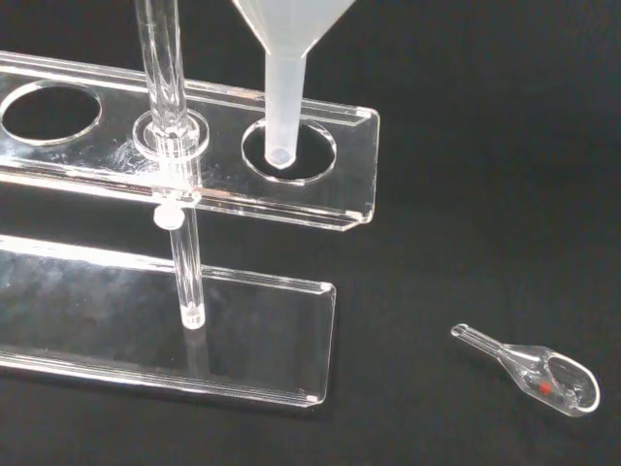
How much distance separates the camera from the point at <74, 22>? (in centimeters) That's 62.7 cm.
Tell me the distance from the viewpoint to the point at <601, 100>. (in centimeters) 64.7 cm, roughly.
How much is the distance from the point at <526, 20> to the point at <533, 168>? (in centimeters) 22.8 cm
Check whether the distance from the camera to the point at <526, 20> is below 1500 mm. Yep
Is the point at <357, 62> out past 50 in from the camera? Nope
